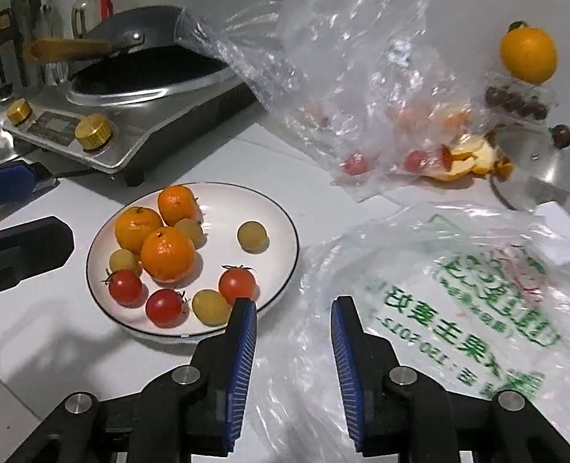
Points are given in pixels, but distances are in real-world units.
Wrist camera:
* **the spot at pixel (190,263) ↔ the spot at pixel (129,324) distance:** 7.2 centimetres
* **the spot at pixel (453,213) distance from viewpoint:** 29.2 centimetres
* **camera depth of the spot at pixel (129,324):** 22.4 centimetres
